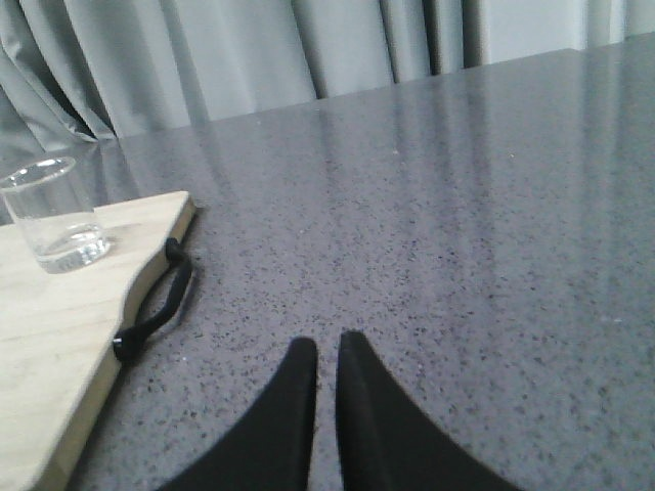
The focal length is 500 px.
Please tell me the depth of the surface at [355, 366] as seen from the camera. Close to 10cm.
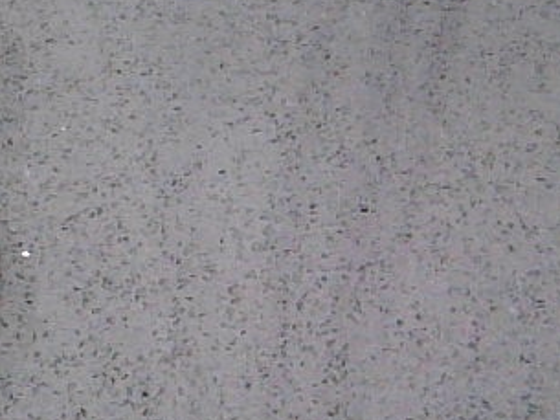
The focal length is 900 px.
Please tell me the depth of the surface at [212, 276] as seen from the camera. Close to 34cm.
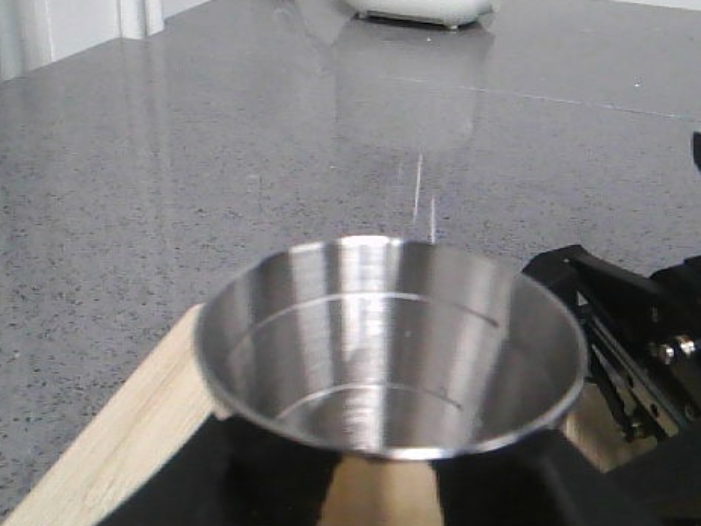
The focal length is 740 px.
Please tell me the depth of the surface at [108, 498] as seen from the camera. Close to 25cm.
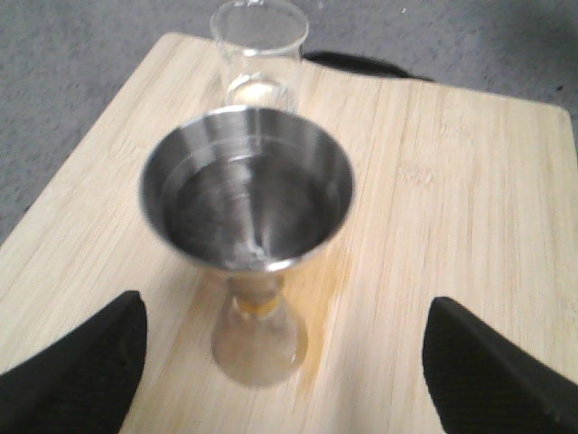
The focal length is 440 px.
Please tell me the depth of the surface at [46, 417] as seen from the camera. Close to 7cm.
